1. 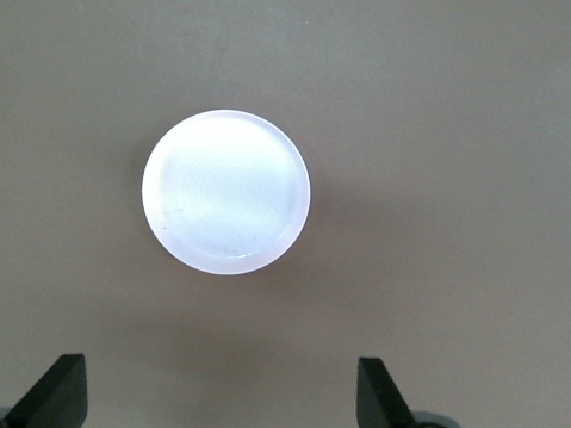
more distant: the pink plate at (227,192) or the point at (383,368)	pink plate at (227,192)
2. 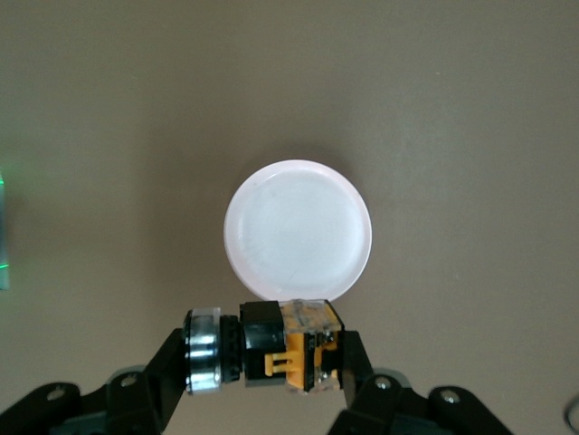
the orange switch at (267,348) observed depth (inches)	6
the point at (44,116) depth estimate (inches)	20
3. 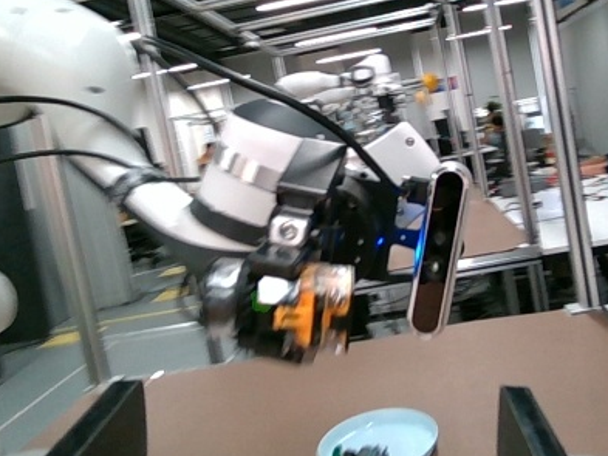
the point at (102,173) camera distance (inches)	21
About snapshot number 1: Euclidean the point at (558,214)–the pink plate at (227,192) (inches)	15
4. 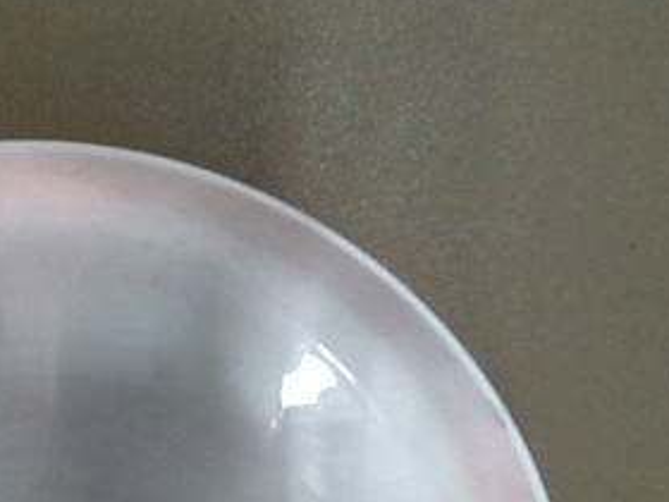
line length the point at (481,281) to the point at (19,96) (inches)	4
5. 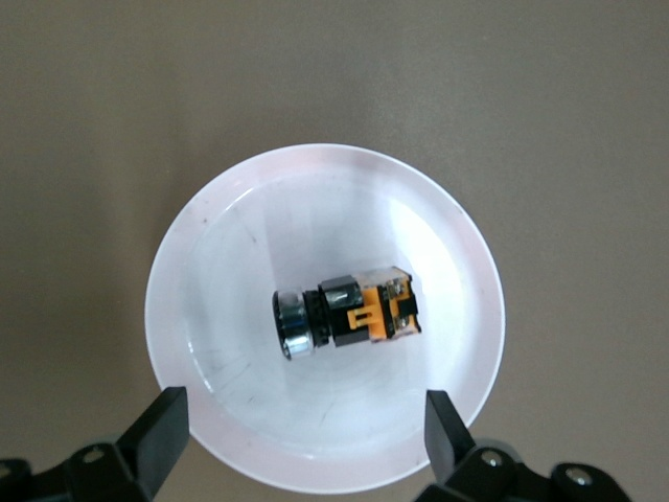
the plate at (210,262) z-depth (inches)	9
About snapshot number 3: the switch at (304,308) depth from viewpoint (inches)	13
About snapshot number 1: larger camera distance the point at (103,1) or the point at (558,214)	point at (558,214)
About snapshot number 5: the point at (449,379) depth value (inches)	9
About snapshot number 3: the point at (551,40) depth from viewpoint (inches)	48
